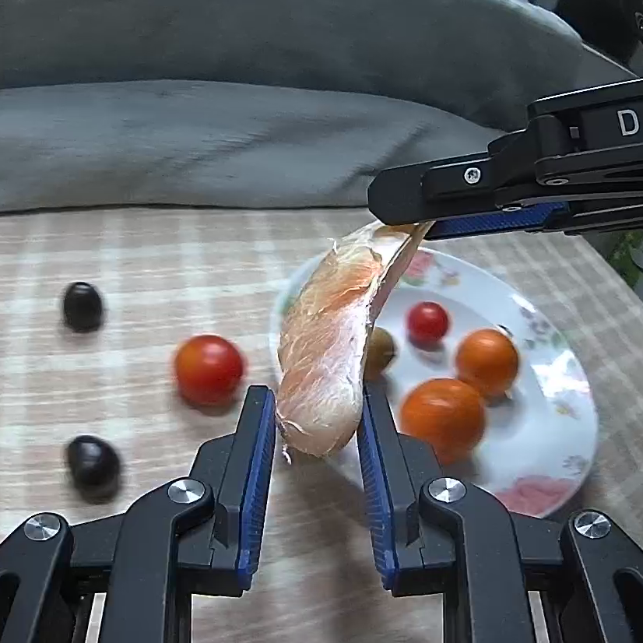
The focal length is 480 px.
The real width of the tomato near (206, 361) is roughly 0.030 m.
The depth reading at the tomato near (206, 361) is 0.196 m.
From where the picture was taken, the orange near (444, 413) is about 0.191 m away.
